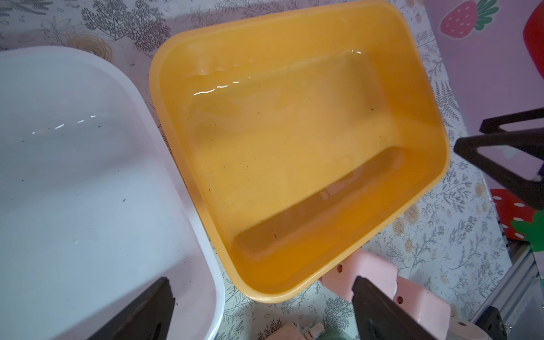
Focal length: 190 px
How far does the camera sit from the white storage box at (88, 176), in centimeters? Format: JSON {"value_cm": 19.0}
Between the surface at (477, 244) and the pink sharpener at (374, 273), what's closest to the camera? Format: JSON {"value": "pink sharpener at (374, 273)"}
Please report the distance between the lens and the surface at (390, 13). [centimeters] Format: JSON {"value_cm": 25.9}
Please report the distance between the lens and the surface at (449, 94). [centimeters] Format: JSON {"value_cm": 39.0}
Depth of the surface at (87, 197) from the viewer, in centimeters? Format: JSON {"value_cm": 18.9}
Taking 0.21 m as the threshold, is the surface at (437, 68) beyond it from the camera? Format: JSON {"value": true}
